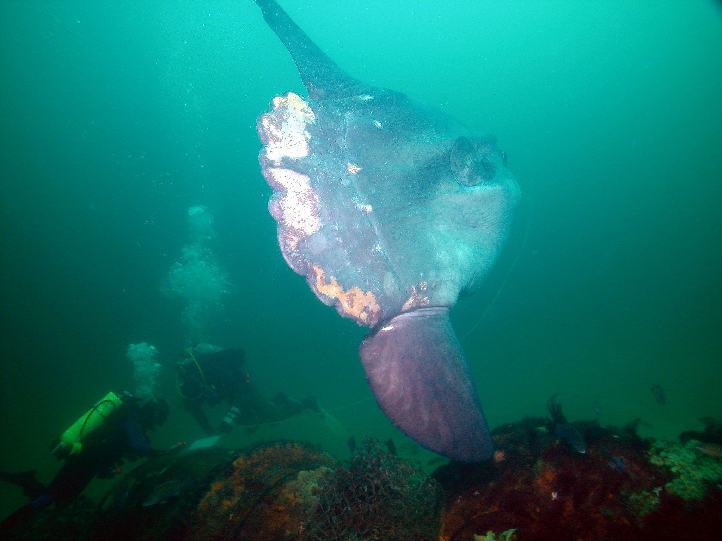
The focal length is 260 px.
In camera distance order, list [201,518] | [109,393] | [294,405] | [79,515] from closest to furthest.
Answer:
[201,518]
[79,515]
[109,393]
[294,405]

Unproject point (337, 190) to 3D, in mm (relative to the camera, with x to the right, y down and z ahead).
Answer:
(-237, -807, 2604)

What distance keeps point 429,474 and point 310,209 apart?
3.44 meters

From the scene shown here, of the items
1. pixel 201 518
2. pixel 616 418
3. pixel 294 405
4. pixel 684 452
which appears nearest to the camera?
pixel 684 452

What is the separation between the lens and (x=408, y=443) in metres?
10.2

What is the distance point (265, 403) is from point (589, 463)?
851 cm

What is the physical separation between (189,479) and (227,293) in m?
14.6

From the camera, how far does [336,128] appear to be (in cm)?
277

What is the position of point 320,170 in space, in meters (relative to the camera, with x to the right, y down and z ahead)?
(-0.40, -0.99, 2.57)

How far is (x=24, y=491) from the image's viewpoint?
16.0 feet

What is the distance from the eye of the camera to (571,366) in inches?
718

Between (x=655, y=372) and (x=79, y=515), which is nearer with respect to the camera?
(x=79, y=515)

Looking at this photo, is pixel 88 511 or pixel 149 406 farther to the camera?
pixel 149 406

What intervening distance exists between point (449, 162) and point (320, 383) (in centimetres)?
1581

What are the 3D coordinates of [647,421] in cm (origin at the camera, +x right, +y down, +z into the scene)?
(1138, 602, 1024)

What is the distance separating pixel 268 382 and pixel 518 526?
16.3 meters

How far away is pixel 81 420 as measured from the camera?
17.3ft

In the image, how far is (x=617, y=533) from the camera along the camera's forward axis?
1907 mm

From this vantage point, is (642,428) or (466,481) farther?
(642,428)

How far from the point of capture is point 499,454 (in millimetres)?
2789

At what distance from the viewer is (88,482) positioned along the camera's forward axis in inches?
192

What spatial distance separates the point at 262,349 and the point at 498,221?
16234mm

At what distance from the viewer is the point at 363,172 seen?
2.79 metres
